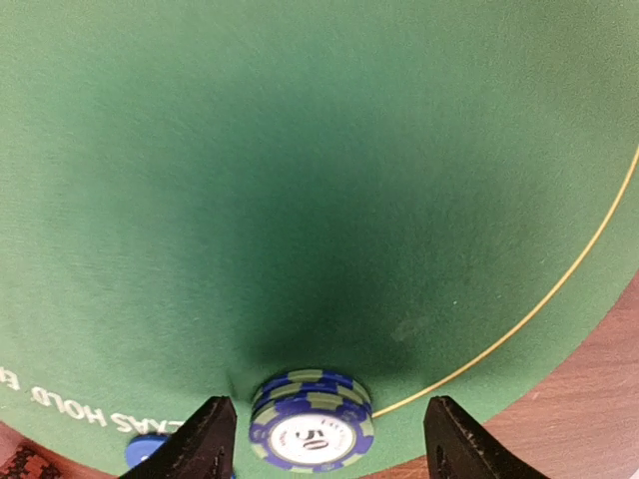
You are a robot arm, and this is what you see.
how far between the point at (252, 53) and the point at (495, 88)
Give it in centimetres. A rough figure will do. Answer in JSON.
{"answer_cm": 6}
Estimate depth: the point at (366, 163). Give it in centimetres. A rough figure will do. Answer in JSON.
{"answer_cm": 8}
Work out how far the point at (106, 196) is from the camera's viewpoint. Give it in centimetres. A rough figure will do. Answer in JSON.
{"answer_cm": 8}
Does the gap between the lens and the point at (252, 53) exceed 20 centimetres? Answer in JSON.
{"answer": false}
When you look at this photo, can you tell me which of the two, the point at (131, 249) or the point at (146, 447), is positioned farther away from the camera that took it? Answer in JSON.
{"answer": "point at (146, 447)"}
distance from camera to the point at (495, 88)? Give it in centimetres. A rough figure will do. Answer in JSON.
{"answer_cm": 7}
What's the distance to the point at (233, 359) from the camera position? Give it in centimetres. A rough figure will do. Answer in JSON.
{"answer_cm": 9}
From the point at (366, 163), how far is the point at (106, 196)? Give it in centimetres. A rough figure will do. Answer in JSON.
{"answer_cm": 7}
